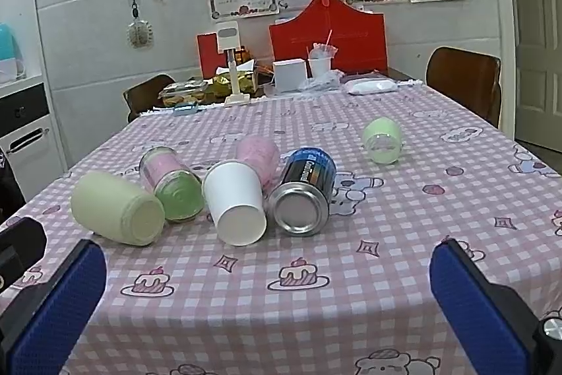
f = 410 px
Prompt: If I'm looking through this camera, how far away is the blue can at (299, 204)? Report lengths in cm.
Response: about 42 centimetres

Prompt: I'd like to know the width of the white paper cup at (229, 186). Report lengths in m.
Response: about 0.06 metres

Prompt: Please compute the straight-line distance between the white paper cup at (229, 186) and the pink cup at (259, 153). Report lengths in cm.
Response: about 13 centimetres

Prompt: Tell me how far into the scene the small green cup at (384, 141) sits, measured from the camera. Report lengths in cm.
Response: about 59 centimetres

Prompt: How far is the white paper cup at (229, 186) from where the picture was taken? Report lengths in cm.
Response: about 44 centimetres

